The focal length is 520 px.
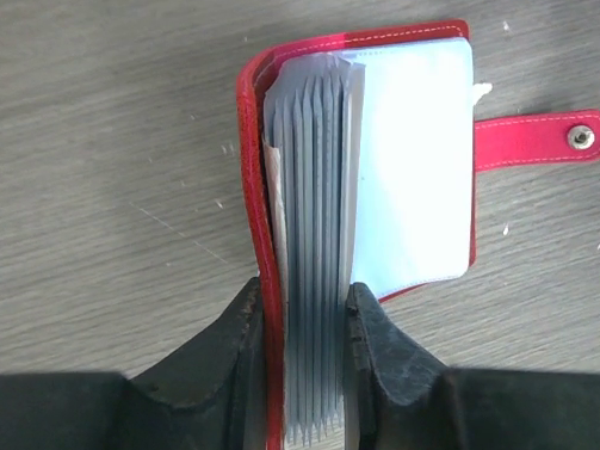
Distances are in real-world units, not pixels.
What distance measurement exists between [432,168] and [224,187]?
82 mm

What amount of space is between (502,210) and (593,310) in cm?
7.5

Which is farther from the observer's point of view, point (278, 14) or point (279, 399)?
point (278, 14)

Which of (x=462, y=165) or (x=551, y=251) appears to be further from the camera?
(x=551, y=251)

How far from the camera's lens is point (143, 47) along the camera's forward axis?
0.629ft

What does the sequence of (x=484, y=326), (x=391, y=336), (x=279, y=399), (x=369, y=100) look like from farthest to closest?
(x=484, y=326)
(x=369, y=100)
(x=279, y=399)
(x=391, y=336)

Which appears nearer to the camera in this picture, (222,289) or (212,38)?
(212,38)

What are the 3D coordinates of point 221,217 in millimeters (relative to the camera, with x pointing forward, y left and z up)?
(212, 32, 3)

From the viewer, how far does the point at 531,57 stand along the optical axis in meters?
0.210

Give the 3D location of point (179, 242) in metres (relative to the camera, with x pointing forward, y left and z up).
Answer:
(0.213, 0.049, -0.007)

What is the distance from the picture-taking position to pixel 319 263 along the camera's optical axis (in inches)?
4.95

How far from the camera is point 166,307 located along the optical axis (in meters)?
0.220

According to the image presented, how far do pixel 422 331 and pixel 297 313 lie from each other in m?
0.129

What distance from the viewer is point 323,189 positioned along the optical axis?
4.86 inches

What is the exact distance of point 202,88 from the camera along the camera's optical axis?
0.198m

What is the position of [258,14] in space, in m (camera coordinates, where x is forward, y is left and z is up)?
(0.194, 0.015, 0.078)

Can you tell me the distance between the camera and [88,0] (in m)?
0.186

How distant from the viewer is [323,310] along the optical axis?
0.129 meters

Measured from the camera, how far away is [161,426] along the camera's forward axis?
46 mm

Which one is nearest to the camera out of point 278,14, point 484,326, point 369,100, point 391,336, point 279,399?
point 391,336

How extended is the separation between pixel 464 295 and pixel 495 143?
0.230 feet

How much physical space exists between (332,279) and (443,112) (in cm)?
8.8
